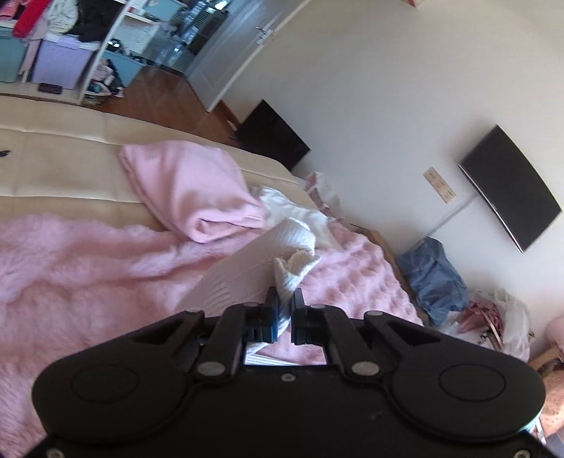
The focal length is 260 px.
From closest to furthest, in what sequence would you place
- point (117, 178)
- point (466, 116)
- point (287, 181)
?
point (117, 178) → point (287, 181) → point (466, 116)

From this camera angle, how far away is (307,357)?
0.38 metres

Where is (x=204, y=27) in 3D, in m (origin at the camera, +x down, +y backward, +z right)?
(-2.918, -2.820, -1.229)

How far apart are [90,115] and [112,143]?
0.400 feet

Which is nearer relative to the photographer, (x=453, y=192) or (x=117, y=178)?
(x=117, y=178)

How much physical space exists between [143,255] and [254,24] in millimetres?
2645

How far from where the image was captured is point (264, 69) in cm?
212.3

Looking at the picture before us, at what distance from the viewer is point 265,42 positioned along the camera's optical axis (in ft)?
6.29

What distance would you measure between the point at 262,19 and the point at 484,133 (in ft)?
7.15

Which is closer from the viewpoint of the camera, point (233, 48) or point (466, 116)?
point (466, 116)

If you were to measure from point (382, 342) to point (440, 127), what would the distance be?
1.87 m

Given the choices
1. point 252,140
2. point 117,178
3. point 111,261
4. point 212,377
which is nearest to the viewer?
point 212,377

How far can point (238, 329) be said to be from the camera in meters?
0.08

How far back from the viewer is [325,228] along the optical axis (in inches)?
31.73

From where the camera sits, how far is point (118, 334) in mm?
218

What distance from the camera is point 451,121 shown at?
1434 mm

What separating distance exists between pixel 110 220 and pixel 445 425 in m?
0.43

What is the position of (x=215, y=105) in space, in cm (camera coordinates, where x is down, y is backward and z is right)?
(-126.9, -241.3, -75.6)

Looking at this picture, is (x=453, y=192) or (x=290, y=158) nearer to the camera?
(x=453, y=192)

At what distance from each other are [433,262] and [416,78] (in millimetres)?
1303

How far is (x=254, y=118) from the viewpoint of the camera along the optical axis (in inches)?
81.90

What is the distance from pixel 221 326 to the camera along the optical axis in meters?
0.08

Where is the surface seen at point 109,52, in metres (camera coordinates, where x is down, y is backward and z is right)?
(-1.028, -0.987, -1.045)
